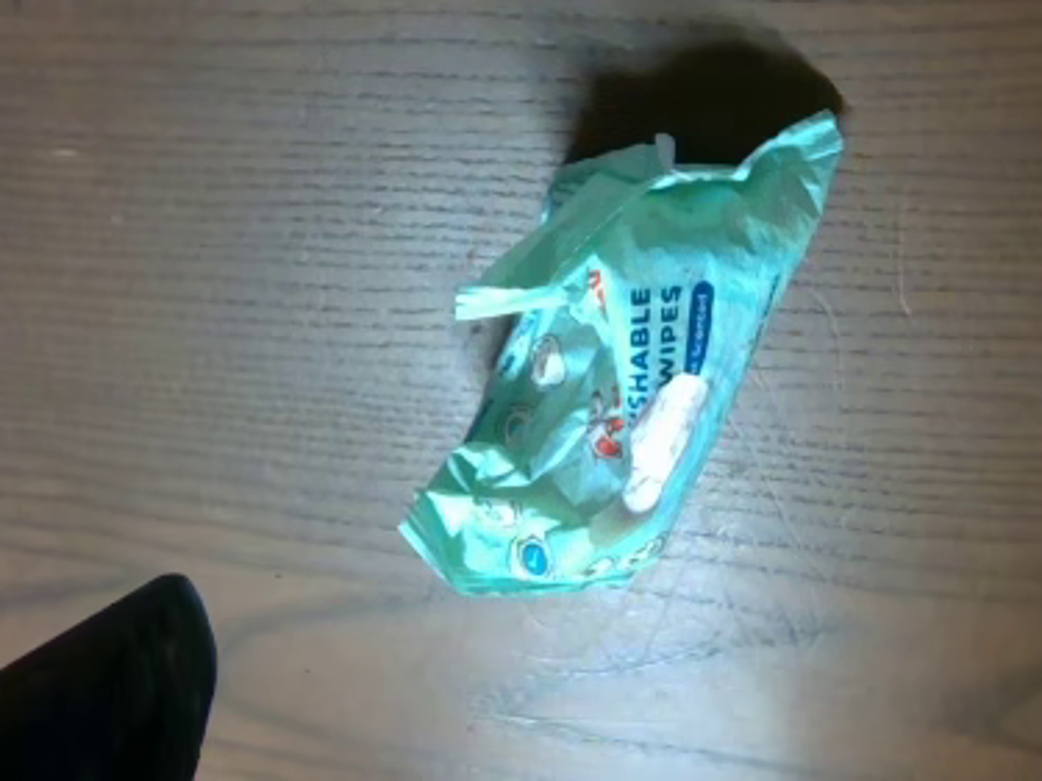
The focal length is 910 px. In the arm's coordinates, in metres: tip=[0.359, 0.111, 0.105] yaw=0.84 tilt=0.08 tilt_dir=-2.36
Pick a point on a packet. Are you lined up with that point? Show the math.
Packet: at (623, 362)
Going straight down, the gripper lands at: (670, 334)
Offset right in the image: about -0.008 m
Offset up in the image: about -0.005 m
Image right, in the arm's axes = (cos(yaw), sin(yaw)) = (cos(0.84), sin(0.84)) = (0.667, 0.745)
Image up, in the arm's axes = (-sin(yaw), cos(yaw)) = (-0.745, 0.667)
Move = offset right * image right + offset up * image up = -0.008 * (0.667, 0.745) + (-0.005) * (-0.745, 0.667) = (-0.002, -0.009) m
New position = tip + move = (0.359, 0.111) + (-0.002, -0.009) = (0.357, 0.102) m
Distance to move = sqrt((-0.002)^2 + (-0.009)^2) = 0.009 m
Lined up (within 0.02 m)? 0.009 < 0.02, so yes
